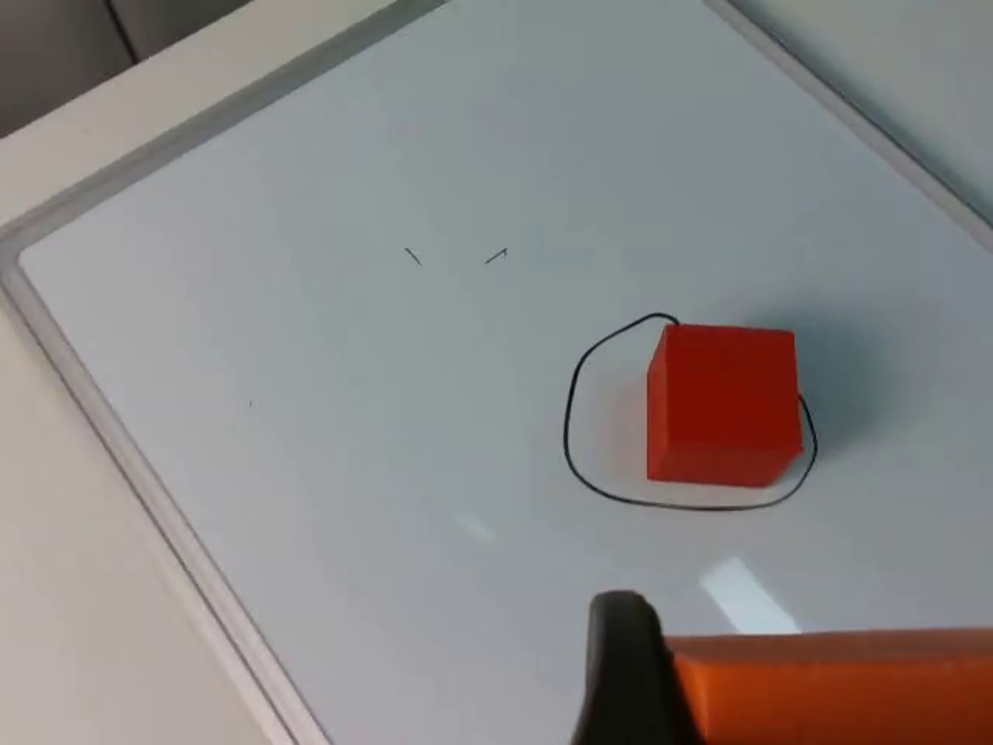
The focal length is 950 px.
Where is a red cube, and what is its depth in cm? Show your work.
Location: (722, 404)
Opposite edges: (720, 484), (729, 326)
Apparent size = sqrt((729 - 720)^2 + (484 - 326)^2) = 158 px
True size: about 6.5 cm
Distance from the camera = focal length * true size / apparent size = 950 * 6.5 / 158 = 39.1 cm
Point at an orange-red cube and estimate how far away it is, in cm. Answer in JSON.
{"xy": [838, 683], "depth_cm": 8.9}
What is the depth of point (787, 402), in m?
0.356
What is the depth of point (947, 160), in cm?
47.3
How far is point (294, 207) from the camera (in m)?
0.451
